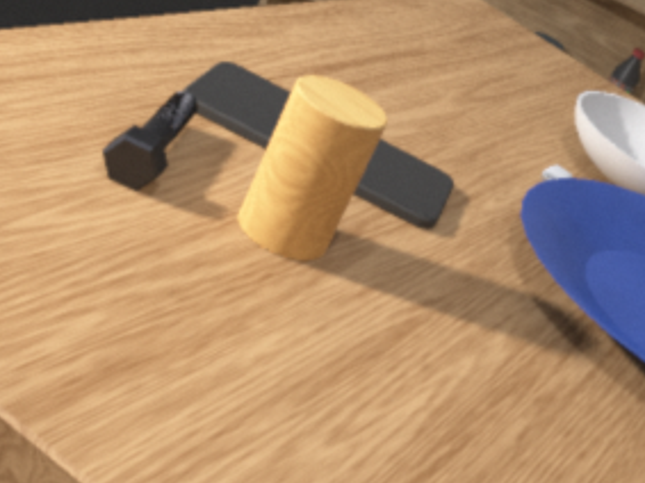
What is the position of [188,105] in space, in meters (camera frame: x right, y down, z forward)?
(-0.069, -0.071, 0.629)

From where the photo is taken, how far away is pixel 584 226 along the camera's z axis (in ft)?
2.42

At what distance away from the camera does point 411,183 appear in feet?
2.26

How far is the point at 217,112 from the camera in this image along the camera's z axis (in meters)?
0.67

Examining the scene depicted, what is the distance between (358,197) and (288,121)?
0.12 m

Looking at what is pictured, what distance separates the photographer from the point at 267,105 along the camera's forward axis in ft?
2.29

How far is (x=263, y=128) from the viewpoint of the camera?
0.67m

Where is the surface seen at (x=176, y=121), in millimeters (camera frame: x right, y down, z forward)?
(-73, -60, 609)

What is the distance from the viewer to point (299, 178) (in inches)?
21.83

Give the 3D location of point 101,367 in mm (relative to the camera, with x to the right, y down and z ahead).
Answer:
(-82, 48, 453)

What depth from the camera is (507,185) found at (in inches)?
30.31

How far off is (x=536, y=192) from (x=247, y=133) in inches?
7.23

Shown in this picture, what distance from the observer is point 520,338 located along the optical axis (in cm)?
60.2

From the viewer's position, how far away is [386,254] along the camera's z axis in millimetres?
621
